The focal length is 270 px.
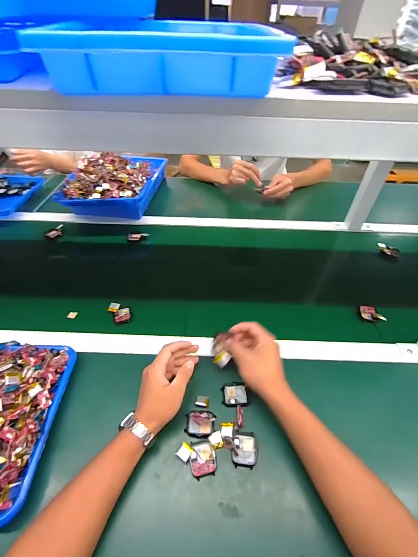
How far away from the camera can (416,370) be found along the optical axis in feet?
1.650

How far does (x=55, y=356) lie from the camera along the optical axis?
470mm

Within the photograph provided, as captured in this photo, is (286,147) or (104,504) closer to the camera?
(104,504)

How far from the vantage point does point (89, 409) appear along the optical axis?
0.471 metres

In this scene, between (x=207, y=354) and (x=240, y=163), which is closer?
(x=207, y=354)

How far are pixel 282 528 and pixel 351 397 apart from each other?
283mm

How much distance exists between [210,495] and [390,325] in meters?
0.463

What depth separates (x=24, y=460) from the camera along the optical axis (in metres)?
0.373

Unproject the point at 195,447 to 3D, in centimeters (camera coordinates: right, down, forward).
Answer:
(-2.1, 25.4, 40.7)

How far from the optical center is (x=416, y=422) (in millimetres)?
462

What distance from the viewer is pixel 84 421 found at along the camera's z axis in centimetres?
46.0

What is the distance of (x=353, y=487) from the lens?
0.316 metres

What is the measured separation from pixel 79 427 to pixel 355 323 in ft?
1.873

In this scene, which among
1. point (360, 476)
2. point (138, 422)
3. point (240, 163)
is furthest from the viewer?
point (240, 163)

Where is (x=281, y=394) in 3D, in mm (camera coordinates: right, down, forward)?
(106, 170, 397)

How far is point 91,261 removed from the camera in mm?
1206

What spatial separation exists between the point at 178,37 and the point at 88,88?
3.47 inches

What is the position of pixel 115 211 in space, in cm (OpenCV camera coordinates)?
(-27.2, -19.3, 78.2)

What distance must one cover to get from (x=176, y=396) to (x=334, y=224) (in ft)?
2.270

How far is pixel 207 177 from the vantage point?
39.43 inches

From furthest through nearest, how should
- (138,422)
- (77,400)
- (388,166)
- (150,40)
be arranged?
(388,166)
(77,400)
(138,422)
(150,40)

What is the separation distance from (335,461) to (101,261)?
113.5 cm

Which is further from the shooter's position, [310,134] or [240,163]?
[310,134]
